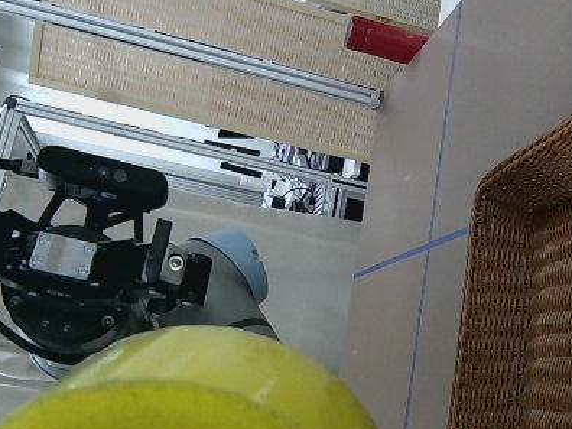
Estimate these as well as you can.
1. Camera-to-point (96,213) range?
Roughly 513 millimeters.
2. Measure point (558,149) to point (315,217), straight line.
Roughly 1427 millimeters.
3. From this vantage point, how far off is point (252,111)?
Roughly 1922 millimeters.
